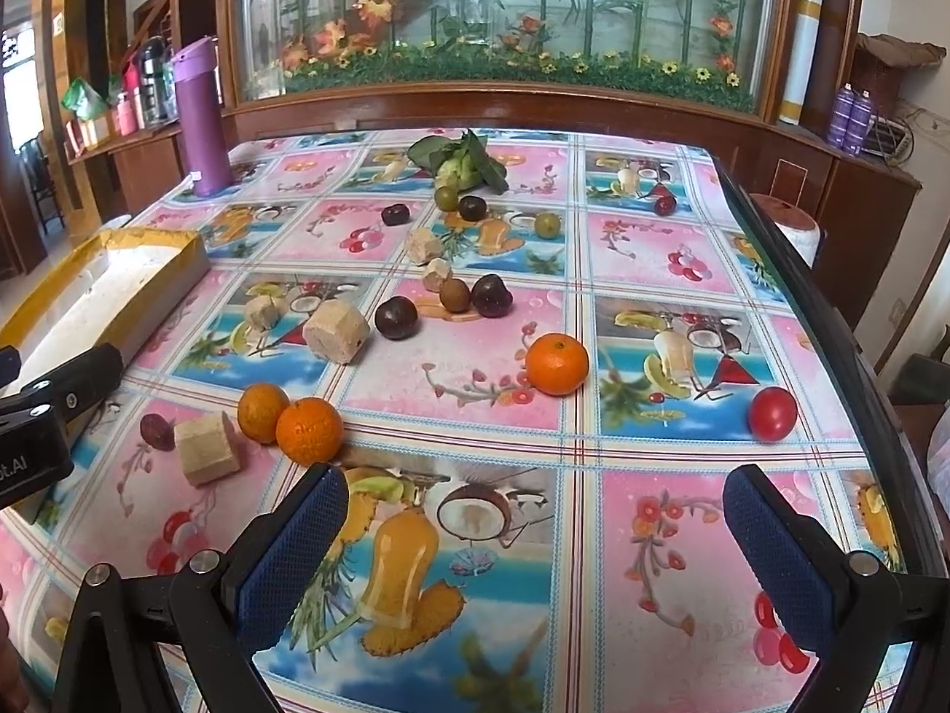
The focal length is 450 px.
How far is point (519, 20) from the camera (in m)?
1.101
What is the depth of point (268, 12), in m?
1.019
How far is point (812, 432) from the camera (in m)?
0.234
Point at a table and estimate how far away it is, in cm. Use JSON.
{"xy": [682, 447], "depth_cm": 22.7}
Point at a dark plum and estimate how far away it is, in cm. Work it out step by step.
Position in the image: (396, 316)
Edge pixels: (375, 324), (418, 312)
Size in the image = sqrt((418 - 375)**2 + (324 - 312)**2) = 45 px
Physical size ~ 2.9 cm
Depth = focal length * physical size / size in the image = 450 * 2.9 / 45 = 29.0 cm
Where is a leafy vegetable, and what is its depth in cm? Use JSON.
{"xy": [464, 163], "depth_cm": 44.6}
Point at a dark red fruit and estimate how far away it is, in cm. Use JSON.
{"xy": [154, 431], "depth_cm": 18.9}
